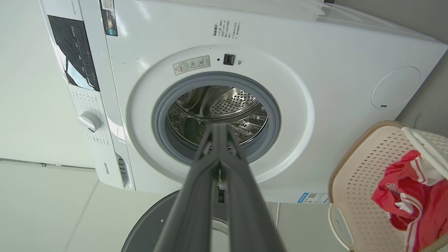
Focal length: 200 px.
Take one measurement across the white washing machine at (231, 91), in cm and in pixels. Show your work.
True size ≈ 82.3 cm
Edges: (64, 78), (405, 105)
Size in pixels = √((405 - 64)² + (105 - 78)²) = 342 px
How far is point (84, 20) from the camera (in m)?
0.37
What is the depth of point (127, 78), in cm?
43.8
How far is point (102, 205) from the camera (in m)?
1.13
